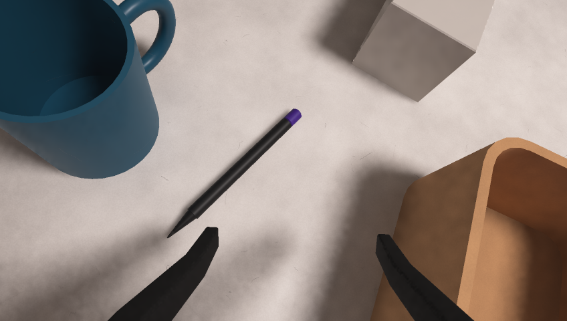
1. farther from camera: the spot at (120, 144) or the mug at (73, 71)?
The mug at (73, 71)
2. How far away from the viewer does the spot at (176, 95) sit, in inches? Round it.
10 in
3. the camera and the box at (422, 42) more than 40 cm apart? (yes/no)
No
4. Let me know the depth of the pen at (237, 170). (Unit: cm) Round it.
23 cm
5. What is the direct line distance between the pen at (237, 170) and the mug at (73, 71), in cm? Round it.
12 cm
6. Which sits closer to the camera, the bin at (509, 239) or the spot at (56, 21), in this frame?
The spot at (56, 21)
